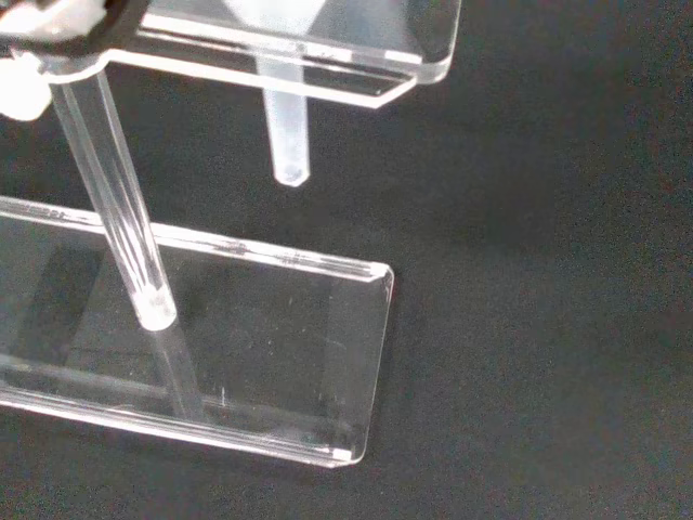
Input: Is point 204,332 nearer the camera than point 601,170 is? True or false?
Output: True
Input: Give me the depth of point 522,499. I need it in cm.
Output: About 26.0 cm
Input: From this vantage point, how far off is the base plate at pixel 282,356? I need it in cm.
Output: About 28.5 cm
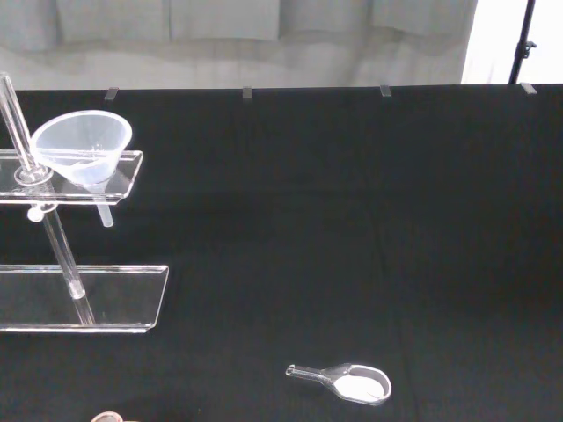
Input: Is point 408,61 nearer the camera than point 93,356 is? True or false?
Output: False
Input: Give me the depth of point 544,33. I need it in cm.
Output: About 129.5 cm
Input: From this vantage point, how far off is the narrow stem at pixel 104,214? I need it in cm.
Output: About 55.4 cm
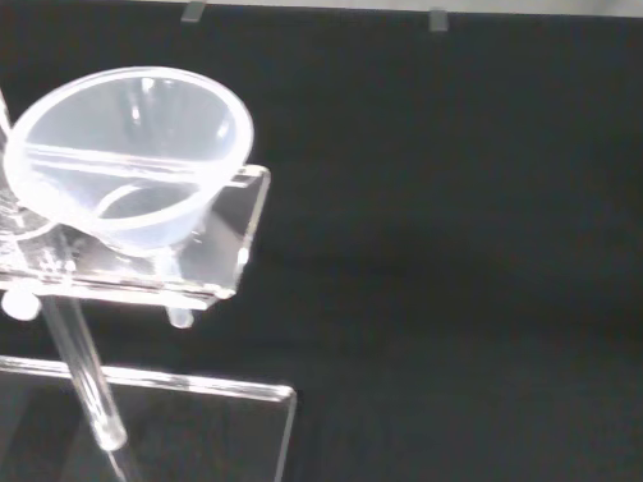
Input: Is the stand at pixel 108,396 nearer the camera than point 161,109 is? True or false?
Output: False
Input: Give me the depth of the funnel at pixel 127,161. I need it in cm.
Output: About 32.7 cm
Input: From this vantage point, how far off is point 136,295? I need it in cm.
Output: About 29.5 cm
